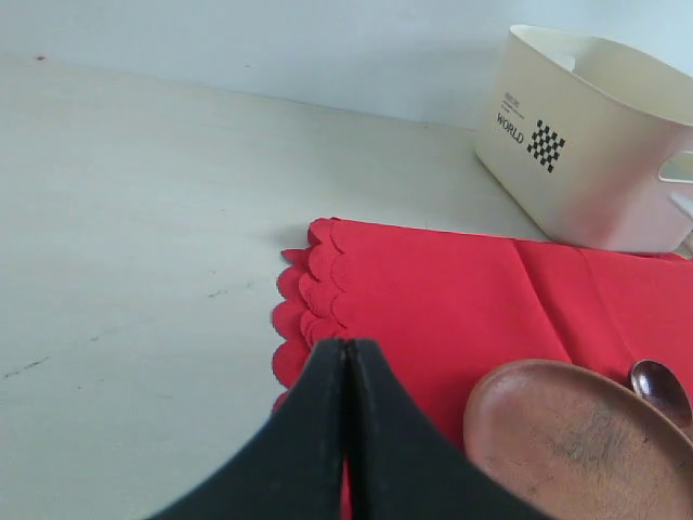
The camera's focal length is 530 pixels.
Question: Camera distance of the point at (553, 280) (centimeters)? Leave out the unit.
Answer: 44.6

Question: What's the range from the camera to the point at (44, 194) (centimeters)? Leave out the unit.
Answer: 41.8

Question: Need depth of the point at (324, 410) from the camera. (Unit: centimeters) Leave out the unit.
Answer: 8.5

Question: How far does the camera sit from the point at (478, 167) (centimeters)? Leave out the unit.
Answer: 60.6

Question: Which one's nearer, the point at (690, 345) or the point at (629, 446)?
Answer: point at (629, 446)

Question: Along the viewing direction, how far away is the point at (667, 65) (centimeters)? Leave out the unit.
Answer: 56.4

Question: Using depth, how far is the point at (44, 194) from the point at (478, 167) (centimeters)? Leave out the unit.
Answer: 43.0

